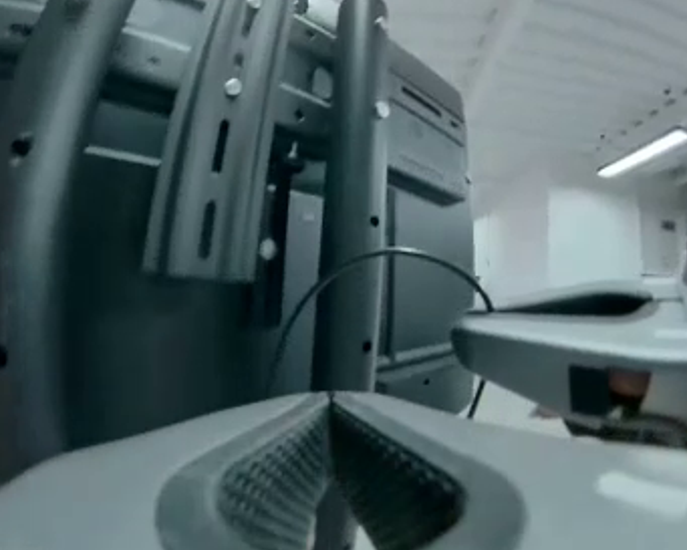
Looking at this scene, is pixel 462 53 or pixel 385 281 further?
pixel 462 53

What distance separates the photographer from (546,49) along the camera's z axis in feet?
5.071

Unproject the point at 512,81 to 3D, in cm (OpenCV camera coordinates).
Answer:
(134.8, -146.5, 193.8)

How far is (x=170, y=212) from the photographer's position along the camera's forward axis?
17.1 centimetres

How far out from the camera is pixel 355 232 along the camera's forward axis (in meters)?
0.214

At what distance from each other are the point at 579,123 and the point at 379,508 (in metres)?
3.597

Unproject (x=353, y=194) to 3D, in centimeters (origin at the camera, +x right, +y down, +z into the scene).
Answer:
(0.8, -5.8, 21.4)

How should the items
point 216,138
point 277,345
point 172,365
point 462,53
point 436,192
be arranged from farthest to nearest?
point 462,53 → point 436,192 → point 277,345 → point 172,365 → point 216,138

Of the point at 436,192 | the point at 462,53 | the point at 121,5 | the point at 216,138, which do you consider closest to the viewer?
the point at 121,5

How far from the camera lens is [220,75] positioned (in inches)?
7.15

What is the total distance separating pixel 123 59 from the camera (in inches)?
5.55

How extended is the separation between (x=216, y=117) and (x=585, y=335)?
234 mm

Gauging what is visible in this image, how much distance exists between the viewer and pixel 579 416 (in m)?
0.088

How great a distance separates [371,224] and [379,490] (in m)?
0.172

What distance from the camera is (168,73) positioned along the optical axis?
16.1cm

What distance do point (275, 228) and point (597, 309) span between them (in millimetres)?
243

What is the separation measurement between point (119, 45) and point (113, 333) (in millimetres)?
207

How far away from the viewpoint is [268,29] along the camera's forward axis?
0.201 meters

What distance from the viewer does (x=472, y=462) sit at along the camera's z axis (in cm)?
6.1

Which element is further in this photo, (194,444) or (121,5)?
(121,5)

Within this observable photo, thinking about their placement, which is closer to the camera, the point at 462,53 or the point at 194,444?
the point at 194,444

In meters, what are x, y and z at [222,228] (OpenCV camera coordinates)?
(-0.081, -0.031, 0.193)
